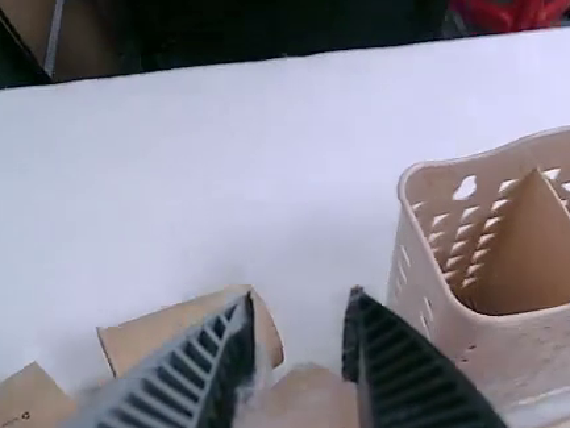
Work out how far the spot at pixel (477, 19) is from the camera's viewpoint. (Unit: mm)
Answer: 1230
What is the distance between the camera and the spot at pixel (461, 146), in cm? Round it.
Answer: 43
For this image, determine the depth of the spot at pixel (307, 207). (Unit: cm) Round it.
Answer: 41
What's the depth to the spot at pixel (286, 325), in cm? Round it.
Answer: 37
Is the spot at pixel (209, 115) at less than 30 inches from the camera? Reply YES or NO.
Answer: YES.
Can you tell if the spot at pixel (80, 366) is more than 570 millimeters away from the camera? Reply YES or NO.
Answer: NO.
